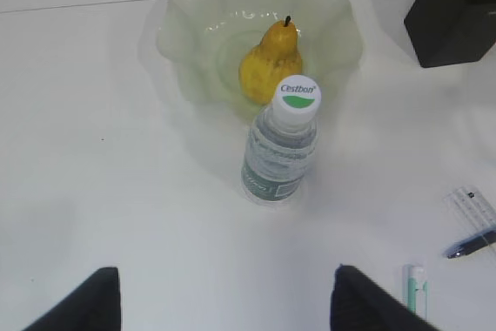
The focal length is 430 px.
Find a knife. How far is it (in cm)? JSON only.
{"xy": [413, 290], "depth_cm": 41.0}
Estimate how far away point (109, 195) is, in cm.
45.2
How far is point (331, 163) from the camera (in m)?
0.465
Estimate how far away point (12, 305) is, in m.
0.414
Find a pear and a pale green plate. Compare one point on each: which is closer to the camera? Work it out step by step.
Pear: pixel (271, 58), depth ≈ 43.1 cm
Pale green plate: pixel (191, 42), depth ≈ 49.4 cm
Compare the depths: 43.1 < 49.4
Closer: pear
